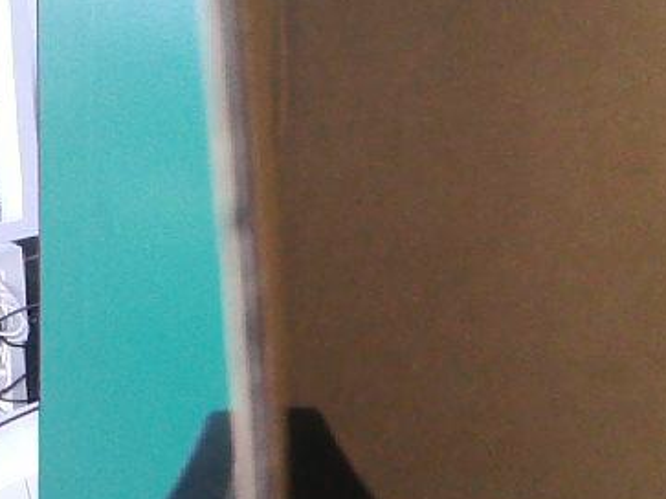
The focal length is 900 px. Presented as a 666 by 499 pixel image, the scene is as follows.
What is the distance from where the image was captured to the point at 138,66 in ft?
1.415

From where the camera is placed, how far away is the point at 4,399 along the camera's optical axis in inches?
84.58

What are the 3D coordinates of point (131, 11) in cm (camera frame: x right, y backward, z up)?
(-9.6, -42.5, 11.3)

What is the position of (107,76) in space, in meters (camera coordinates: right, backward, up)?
(-0.114, -0.452, 0.088)

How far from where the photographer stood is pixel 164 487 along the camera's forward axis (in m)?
0.500

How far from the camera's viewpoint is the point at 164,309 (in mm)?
462

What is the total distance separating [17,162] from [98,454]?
1.471m

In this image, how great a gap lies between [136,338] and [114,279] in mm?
34

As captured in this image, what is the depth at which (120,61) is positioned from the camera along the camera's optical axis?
441 mm

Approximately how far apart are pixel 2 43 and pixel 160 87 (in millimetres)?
1555

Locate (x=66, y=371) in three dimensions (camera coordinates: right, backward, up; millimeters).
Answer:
(-165, -553, -76)

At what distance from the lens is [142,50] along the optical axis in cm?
42.6

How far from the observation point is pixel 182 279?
0.444 m

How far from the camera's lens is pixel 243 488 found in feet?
0.313

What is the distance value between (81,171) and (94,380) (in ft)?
0.420

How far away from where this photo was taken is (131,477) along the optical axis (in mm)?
523
